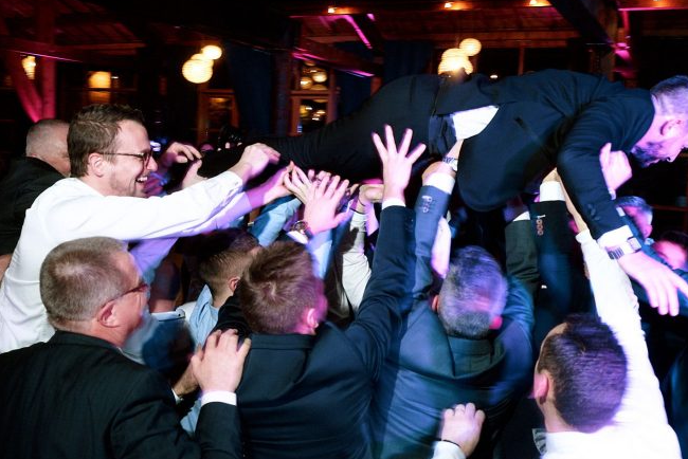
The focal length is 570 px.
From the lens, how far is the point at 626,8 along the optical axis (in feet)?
17.8

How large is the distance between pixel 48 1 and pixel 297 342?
374 inches

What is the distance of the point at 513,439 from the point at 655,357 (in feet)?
2.40

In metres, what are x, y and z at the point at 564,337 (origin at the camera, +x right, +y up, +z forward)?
(0.55, -0.27, 1.39)

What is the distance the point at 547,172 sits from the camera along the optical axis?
2178mm

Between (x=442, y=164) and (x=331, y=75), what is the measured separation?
824 centimetres

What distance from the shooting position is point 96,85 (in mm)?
12680

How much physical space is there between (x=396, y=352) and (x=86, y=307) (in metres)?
0.95

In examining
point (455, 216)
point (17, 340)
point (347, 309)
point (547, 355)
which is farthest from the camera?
point (455, 216)

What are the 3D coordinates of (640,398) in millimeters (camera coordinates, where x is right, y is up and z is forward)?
(742, -422, 1379)

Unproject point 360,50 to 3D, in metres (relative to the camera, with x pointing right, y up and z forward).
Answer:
(0.28, 2.90, 9.20)

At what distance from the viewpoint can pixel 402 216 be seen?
71.9 inches

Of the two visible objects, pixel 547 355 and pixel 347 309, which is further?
pixel 347 309

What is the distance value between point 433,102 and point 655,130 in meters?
0.80

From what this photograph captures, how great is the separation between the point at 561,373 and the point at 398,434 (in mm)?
773

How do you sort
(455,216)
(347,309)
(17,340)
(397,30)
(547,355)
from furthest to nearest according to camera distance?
(397,30), (455,216), (347,309), (17,340), (547,355)

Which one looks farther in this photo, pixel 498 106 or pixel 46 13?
pixel 46 13

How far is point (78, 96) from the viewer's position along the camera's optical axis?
13056 millimetres

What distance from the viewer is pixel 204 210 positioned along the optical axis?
1.93 m

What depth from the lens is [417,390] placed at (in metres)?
1.91

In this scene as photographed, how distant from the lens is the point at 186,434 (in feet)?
4.40

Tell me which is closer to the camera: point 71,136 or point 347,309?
point 71,136

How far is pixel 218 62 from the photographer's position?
11.1m
